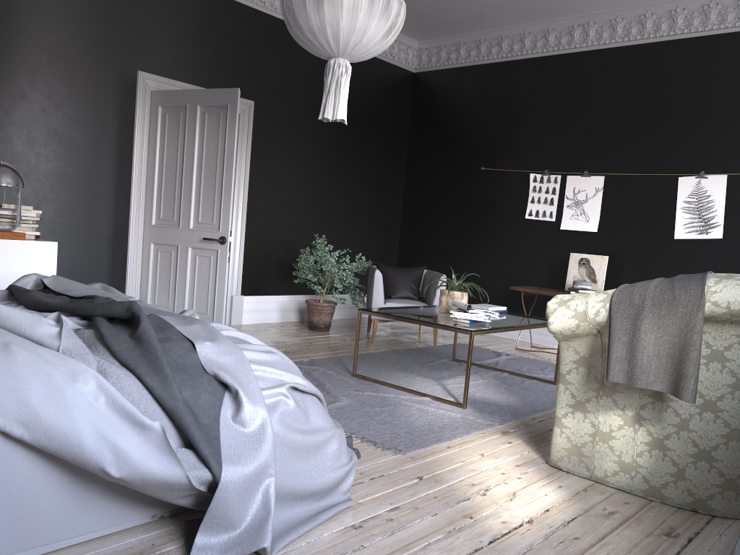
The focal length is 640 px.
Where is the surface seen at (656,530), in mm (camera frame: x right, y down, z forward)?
(1244, 1041, 2781)

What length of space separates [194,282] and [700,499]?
465cm

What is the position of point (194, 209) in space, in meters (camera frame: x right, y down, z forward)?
(-1.67, -0.77, 6.12)

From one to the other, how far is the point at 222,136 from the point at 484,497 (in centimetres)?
425

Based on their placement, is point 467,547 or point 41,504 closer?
point 41,504

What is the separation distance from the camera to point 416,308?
5.55m

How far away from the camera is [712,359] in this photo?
294 centimetres

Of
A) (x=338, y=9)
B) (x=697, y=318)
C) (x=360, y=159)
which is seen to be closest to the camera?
(x=697, y=318)

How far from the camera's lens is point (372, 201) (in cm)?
888

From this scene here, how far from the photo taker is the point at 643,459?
3126mm

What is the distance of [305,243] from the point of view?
8040 mm

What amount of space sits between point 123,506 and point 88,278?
4200 millimetres

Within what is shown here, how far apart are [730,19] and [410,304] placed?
14.2ft

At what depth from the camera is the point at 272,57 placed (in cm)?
731

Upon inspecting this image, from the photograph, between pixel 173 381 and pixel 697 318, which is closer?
pixel 173 381

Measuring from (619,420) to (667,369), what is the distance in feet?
1.48

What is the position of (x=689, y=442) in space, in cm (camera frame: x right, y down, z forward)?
(150, 71, 300)

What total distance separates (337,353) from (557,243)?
3255 millimetres

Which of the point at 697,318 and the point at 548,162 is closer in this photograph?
the point at 697,318

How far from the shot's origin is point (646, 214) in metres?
7.07

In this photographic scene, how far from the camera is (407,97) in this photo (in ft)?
30.1

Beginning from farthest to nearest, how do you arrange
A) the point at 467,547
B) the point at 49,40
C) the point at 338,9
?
the point at 49,40, the point at 338,9, the point at 467,547

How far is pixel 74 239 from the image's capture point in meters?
5.90
